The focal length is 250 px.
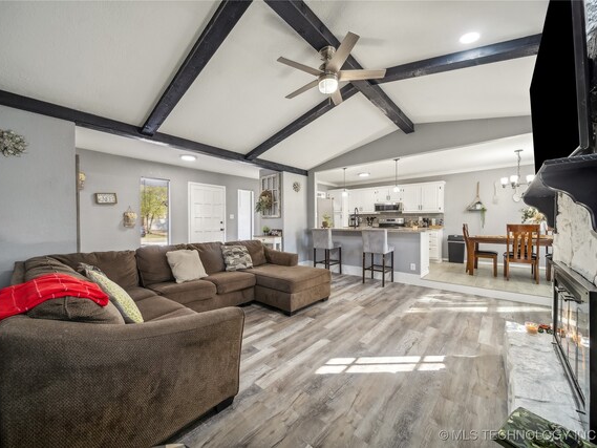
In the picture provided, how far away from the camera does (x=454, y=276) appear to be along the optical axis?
466cm

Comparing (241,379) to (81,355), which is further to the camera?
(241,379)

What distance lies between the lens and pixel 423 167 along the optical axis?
6.14 meters

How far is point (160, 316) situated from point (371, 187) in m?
6.97

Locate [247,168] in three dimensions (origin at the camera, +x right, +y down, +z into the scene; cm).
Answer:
(-125, -134, 590)

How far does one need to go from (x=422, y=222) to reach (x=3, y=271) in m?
7.91

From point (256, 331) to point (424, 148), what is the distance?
399 centimetres

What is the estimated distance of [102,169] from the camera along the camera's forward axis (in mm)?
4570

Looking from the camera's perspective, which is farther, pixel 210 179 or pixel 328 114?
pixel 210 179

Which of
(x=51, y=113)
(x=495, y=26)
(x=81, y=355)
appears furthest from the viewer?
(x=51, y=113)

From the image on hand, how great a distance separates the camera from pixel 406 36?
2.43 meters

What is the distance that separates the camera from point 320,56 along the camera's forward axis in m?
2.55

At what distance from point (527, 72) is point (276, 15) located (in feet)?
8.83

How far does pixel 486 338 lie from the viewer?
2.48 m

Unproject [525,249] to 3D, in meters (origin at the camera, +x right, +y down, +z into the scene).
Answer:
(3.93, 0.44, 4.33)

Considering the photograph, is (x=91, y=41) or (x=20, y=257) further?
(x=20, y=257)

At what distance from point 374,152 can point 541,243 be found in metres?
3.24

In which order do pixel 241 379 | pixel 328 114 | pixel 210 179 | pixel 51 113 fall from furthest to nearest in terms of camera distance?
pixel 210 179 > pixel 328 114 > pixel 51 113 > pixel 241 379

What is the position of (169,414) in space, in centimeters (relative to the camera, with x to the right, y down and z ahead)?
(-68, 100, 128)

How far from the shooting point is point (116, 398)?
43.8 inches

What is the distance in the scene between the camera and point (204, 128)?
3665mm

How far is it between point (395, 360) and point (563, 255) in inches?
56.0

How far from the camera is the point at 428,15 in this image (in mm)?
2130
